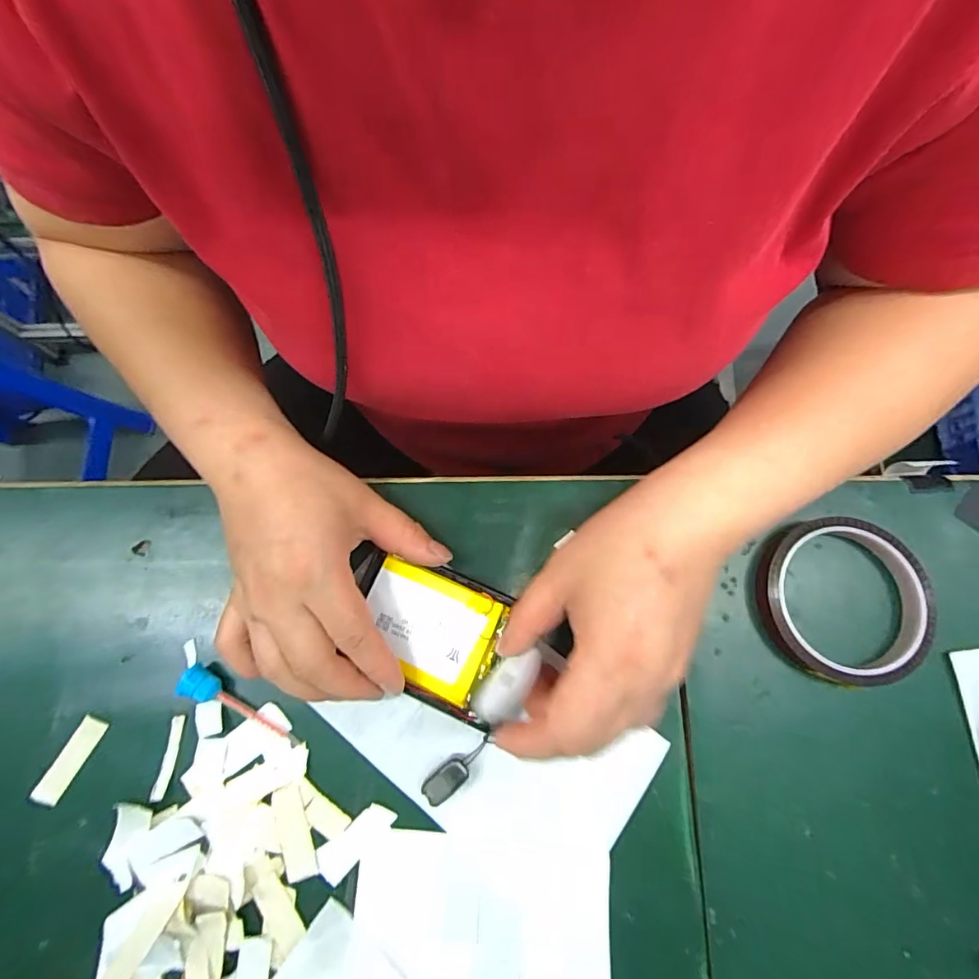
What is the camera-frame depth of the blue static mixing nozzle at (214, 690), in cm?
27.2
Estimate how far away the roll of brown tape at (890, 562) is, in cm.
27.7
